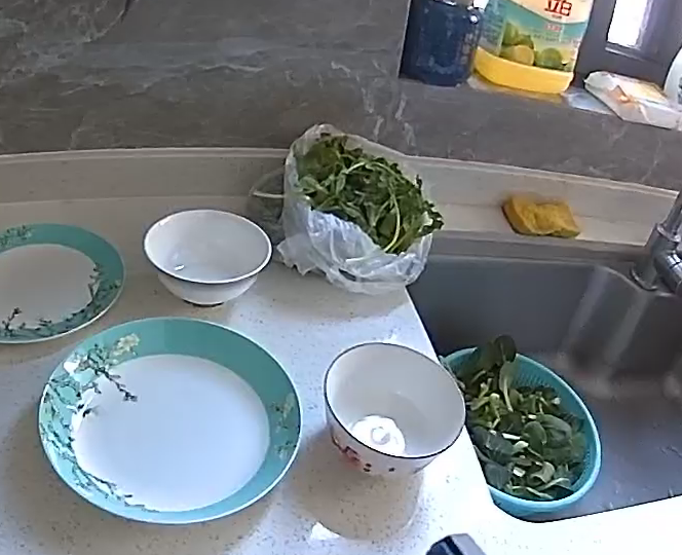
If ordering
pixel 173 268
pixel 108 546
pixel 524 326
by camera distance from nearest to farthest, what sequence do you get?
pixel 108 546
pixel 173 268
pixel 524 326

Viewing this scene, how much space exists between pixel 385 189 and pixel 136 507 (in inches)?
15.77

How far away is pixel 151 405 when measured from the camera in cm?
46.0

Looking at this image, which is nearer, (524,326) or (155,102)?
(155,102)

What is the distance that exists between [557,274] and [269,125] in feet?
1.481

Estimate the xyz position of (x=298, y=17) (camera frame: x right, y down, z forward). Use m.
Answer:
(-0.032, -0.281, 0.645)

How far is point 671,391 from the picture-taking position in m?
1.016

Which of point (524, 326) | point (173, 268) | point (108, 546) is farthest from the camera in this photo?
point (524, 326)

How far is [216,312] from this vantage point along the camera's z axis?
1.880ft

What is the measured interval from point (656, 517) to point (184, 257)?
0.513 metres

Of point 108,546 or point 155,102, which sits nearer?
point 108,546

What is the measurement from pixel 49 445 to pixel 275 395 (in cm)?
17.8

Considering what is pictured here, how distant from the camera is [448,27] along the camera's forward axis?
0.686 m

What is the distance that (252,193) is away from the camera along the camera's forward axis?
73.6cm

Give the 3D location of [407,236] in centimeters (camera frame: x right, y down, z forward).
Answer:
(6.8, -4.1, 63.4)

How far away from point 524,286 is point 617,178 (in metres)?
0.241

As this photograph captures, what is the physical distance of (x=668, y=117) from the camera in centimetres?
84.6

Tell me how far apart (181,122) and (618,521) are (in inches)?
23.47

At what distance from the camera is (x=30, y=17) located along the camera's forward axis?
55.6 cm

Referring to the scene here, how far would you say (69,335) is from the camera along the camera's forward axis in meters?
0.510

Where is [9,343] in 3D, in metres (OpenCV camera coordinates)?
(-0.285, 0.054, 0.488)

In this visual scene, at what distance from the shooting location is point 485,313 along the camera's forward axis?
2.829 ft

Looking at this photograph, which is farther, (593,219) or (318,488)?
(593,219)
